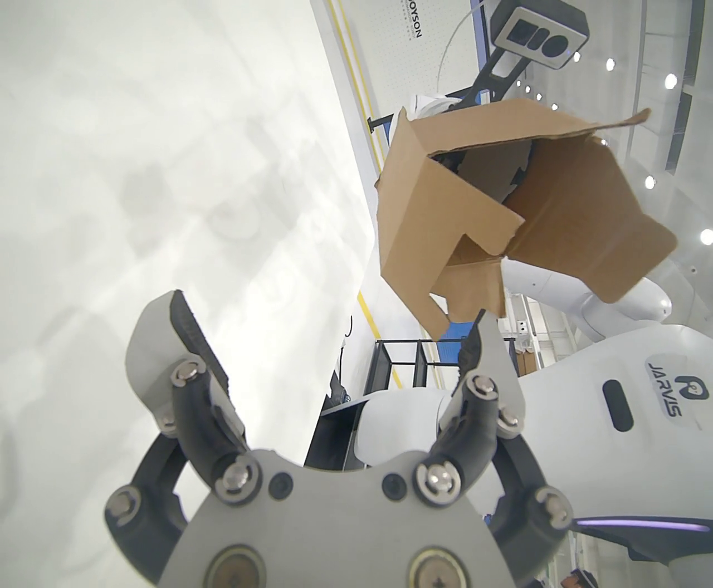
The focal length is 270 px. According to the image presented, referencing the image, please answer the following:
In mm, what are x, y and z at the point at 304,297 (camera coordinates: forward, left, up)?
(412, 55, 1)

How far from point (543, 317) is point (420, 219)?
5746 millimetres

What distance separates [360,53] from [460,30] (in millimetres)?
877

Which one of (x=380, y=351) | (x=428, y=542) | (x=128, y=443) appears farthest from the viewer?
(x=380, y=351)

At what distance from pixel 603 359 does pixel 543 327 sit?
5.40 m

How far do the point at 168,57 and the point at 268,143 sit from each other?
0.14m

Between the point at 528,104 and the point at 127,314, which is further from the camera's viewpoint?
the point at 127,314

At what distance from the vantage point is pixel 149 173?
0.20 meters

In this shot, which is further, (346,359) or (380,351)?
(380,351)

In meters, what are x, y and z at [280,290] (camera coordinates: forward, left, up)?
(0.354, 0.080, 0.010)

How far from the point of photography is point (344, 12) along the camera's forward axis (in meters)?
2.19

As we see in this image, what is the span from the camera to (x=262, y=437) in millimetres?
302

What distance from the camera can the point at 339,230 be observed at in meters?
0.55

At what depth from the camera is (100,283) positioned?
0.560ft

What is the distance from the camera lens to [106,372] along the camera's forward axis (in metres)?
0.17

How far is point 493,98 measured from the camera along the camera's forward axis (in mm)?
252

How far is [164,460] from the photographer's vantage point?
7.6 centimetres

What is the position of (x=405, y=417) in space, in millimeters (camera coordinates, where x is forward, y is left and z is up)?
(531, -130, -239)

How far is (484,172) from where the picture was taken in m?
0.16

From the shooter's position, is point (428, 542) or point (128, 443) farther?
point (128, 443)

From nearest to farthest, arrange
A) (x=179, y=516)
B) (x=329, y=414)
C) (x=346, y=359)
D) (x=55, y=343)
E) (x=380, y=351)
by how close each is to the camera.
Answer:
(x=179, y=516) → (x=55, y=343) → (x=329, y=414) → (x=346, y=359) → (x=380, y=351)

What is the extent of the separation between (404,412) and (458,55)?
294.4 cm

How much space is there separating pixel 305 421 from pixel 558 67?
1.558 feet
